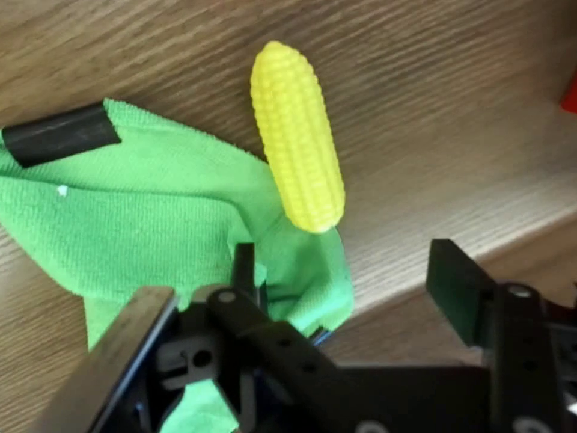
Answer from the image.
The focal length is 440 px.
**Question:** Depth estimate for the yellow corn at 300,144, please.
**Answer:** Approximately 8 in.

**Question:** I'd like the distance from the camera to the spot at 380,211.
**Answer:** About 11 in.

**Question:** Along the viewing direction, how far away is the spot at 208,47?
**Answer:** Approximately 9 in.

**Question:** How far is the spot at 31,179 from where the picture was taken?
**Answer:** Estimated at 9 in.

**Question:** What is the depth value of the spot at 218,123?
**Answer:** 9 in or so.

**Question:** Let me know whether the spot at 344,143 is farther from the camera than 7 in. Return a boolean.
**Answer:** true

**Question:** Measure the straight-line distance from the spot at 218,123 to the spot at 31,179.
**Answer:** Approximately 4 in.

